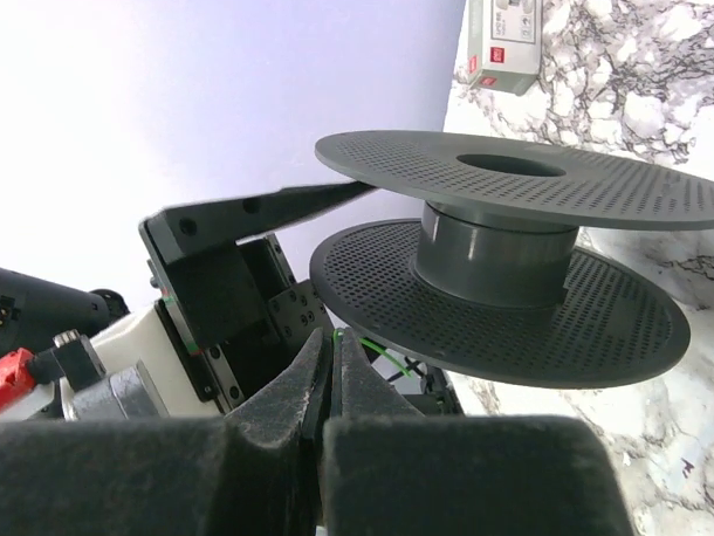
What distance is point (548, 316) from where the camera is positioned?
0.214 m

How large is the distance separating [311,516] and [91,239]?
78.4cm

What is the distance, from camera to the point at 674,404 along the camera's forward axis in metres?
0.248

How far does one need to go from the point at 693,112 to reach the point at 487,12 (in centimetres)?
21.1

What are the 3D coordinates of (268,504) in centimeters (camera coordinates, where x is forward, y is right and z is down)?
(5.2, -1.0, 2.7)

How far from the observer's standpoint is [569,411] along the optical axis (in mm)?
343

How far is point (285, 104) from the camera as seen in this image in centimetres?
66.7

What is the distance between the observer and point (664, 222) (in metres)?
0.146

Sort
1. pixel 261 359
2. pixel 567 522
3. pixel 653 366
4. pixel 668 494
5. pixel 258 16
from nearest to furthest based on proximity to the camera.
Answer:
pixel 567 522 → pixel 653 366 → pixel 261 359 → pixel 668 494 → pixel 258 16

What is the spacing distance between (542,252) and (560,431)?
0.636 feet

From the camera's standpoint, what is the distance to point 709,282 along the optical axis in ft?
0.755

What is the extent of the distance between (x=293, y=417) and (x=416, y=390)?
2.279 ft

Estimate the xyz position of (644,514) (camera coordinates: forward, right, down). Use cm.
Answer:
(26.7, 17.1, 14.7)

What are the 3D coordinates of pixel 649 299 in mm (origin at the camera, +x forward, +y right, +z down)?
(229, 148, 16)

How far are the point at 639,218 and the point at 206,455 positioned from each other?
156mm

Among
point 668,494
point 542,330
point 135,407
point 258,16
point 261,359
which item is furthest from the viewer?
point 258,16

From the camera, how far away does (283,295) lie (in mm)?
245

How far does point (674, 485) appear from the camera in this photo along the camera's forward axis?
0.246 metres

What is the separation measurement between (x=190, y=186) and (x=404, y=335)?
60.4 centimetres

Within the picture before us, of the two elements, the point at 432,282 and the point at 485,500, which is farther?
the point at 432,282

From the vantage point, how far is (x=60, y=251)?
726mm

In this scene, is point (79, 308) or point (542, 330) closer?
point (542, 330)

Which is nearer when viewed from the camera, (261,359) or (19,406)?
(19,406)
